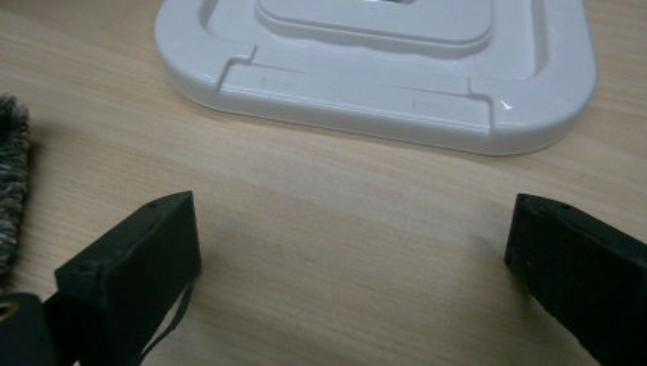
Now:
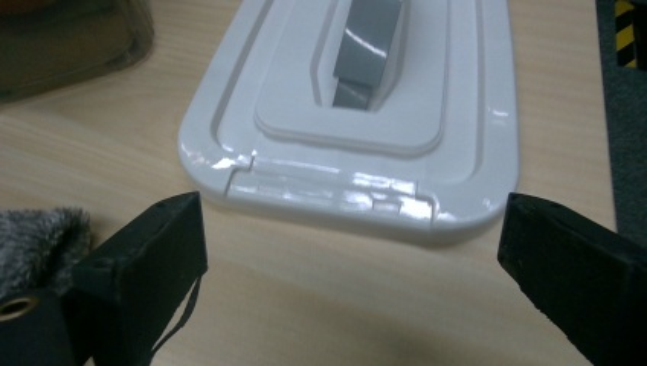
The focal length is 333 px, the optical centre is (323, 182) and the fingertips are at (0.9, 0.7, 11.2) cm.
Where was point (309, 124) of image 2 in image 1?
[324, 14]
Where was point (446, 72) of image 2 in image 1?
out of view
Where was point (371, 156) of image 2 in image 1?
[404, 56]
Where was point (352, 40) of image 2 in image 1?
out of view
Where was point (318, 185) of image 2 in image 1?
[338, 83]
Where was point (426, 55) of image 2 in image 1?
out of view
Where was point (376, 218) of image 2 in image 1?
[416, 123]
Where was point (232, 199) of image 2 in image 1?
[227, 96]
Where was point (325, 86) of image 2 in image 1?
out of view
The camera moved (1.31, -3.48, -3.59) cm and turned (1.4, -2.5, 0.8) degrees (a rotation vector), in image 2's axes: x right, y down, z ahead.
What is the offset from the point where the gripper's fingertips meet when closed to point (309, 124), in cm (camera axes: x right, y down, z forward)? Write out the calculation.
Same point in image 1: (324, 14)
Lens distortion: small
Without the rotation = (324, 14) rotated by (-1.4, 2.5, -0.8) degrees = (336, 24)
Parallax in y = 24 - 124 = -100 px
Pixels from centre = 24 - 182 = -158 px
Depth = (focal length * move down - pixels from centre * move ahead) / parallax = (333 * (-3.48) - (-158) * (-3.59)) / (-100) = (-1158.84 - 567.22) / (-100) = -1726.06 / (-100) = 17.3 cm
Right of the camera = (x - centre x) * depth / focal length = (309 - 323) * 17.3 / 333 = -0.7 cm
Down from the camera = (y - centre y) * depth / focal length = (124 - 182) * 17.3 / 333 = -3.0 cm
Offset = (right, down, depth) - fingertips = (-0.7, -3.0, 17.3) - (0.9, 0.7, 11.2) = (-1.6, -3.7, 6.1) cm
Between the fingers? no
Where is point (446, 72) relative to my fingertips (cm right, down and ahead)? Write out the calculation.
Same point in image 1: out of view, so can't triangulate
Estimated depth ~ 18.9 cm
Right of the camera = (x - centre x) * depth / focal length = (446 - 323) * 18.9 / 333 = 7.0 cm
Down from the camera = (y - centre y) * depth / focal length = (72 - 182) * 18.9 / 333 = -6.2 cm
Offset = (right, down, depth) - fingertips = (7.0, -6.2, 18.9) - (0.9, 0.7, 11.2) = (6.1, -6.9, 7.7) cm
Between the fingers? no
